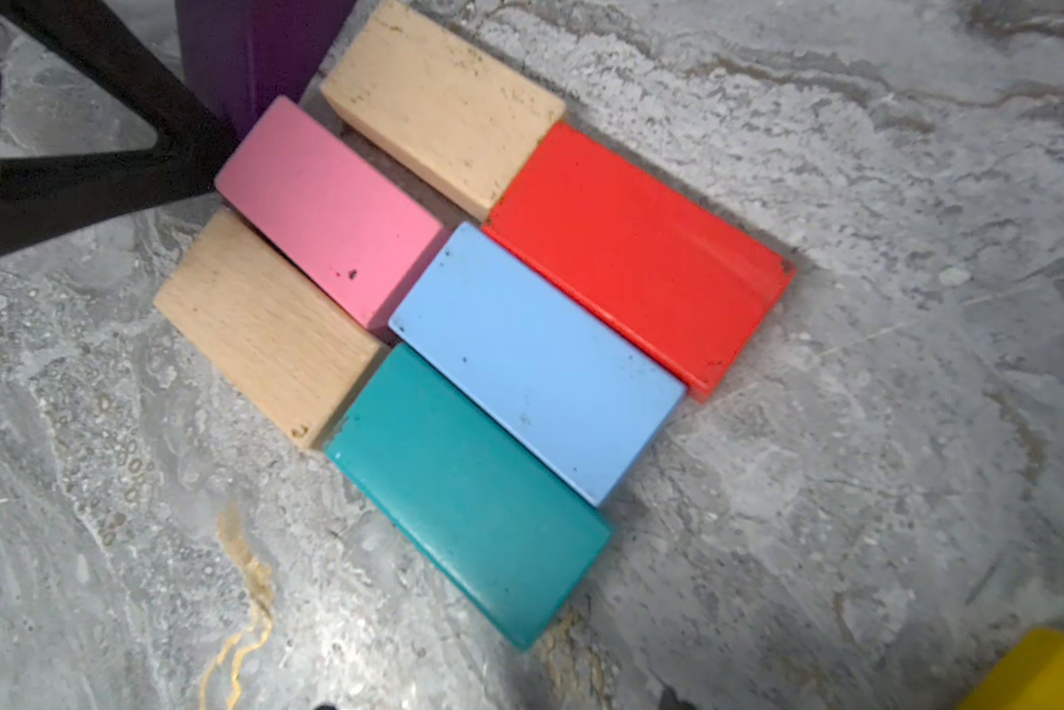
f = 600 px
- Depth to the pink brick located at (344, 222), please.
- 0.142 m
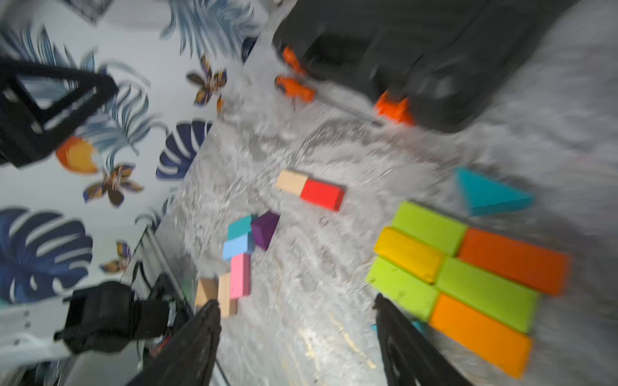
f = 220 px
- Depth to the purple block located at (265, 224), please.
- 0.333 m
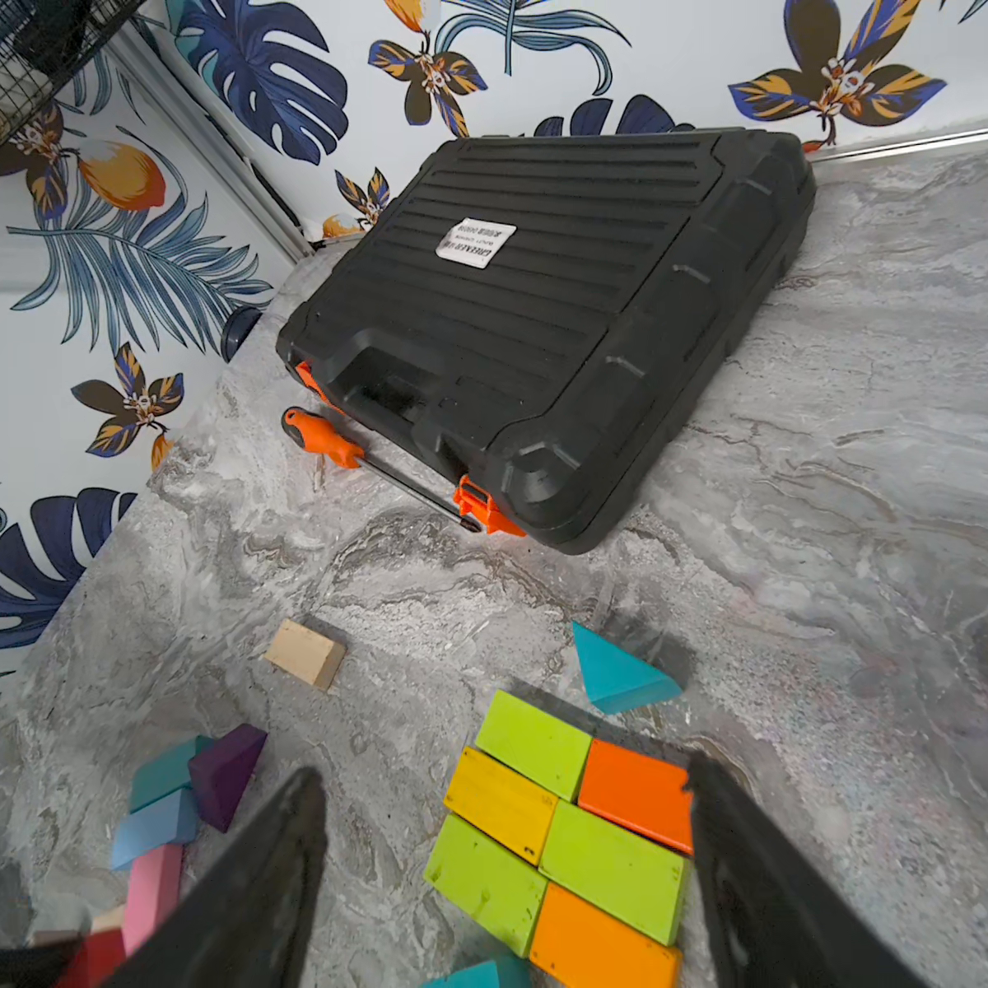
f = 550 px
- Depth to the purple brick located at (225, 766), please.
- 0.357 m
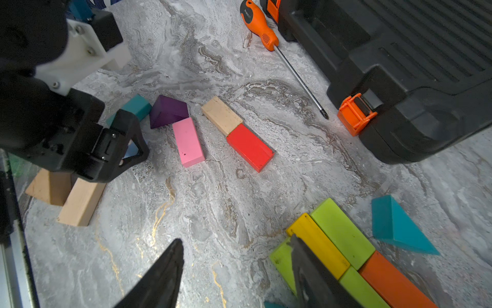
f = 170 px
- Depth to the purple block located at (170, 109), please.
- 0.238 m
